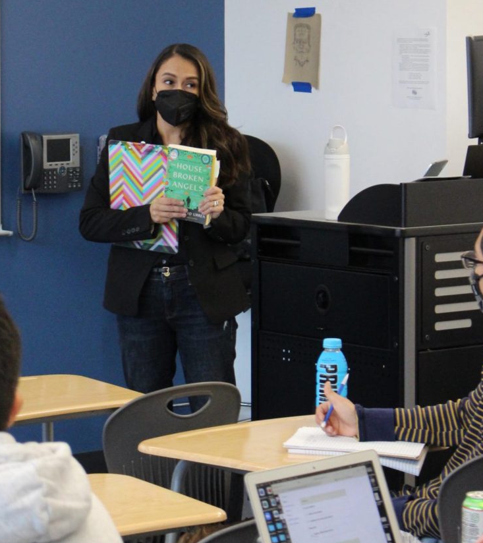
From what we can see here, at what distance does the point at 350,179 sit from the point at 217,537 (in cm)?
491

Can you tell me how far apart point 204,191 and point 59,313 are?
2.23 m

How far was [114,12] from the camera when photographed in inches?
360

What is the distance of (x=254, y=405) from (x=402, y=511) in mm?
2208

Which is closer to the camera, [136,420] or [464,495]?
[464,495]

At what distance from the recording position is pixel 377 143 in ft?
27.3

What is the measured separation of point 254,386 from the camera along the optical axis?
22.9 ft

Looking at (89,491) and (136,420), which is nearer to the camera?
(89,491)

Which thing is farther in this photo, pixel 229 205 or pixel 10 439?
pixel 229 205

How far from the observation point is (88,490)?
2552 mm

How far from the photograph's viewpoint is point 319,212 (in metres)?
7.27

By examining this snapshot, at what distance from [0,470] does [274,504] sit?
1.10 meters

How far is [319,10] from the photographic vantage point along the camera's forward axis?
8.76 metres

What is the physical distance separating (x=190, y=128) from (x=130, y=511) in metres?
3.28

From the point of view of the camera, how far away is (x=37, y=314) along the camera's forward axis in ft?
29.3

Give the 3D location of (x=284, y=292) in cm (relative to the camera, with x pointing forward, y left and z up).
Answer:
(683, -14, -7)

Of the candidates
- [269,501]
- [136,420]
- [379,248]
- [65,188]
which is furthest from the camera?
[65,188]

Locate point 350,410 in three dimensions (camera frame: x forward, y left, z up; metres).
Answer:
(4.91, -0.25, -0.33)

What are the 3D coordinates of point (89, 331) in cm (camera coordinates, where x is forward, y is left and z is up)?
(920, 67, -26)

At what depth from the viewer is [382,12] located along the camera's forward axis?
8233mm

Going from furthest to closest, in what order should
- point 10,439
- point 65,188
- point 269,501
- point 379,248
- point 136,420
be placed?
point 65,188
point 379,248
point 136,420
point 269,501
point 10,439

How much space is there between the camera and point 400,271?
20.5 ft

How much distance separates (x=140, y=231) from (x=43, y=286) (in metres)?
1.86
